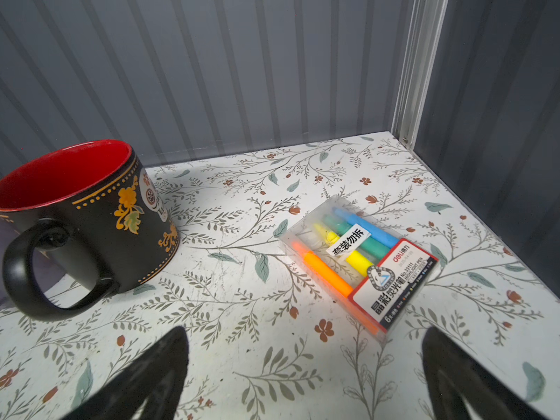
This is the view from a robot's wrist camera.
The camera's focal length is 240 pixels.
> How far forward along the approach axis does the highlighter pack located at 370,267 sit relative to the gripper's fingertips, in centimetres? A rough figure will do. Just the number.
11
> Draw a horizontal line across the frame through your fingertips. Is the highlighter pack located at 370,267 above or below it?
Above
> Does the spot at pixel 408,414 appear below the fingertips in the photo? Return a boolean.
True
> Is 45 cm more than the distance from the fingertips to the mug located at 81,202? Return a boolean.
True
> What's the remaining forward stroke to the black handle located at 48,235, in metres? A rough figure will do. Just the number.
0.09
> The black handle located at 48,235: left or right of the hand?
left
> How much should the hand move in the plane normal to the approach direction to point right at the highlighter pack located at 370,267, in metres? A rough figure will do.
right by 0.06, then down by 0.06
